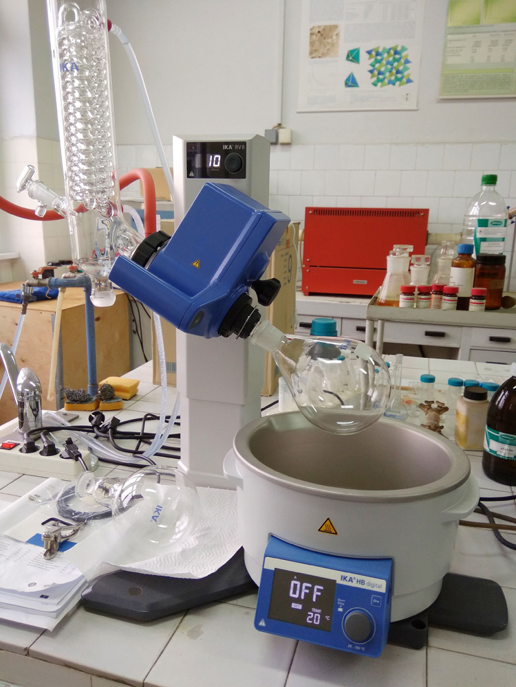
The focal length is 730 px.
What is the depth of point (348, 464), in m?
1.131
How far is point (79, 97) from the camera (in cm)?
120.8
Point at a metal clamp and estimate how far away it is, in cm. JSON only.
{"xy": [58, 537], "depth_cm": 108.4}
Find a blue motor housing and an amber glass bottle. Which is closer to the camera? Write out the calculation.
Blue motor housing: pixel (206, 264), depth ~ 102.1 cm
Amber glass bottle: pixel (463, 274), depth ~ 177.8 cm
Depths: 102.1 < 177.8
Closer to the camera: blue motor housing
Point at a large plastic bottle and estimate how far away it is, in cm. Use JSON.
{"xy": [486, 219], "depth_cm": 180.7}
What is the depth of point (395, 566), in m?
0.915
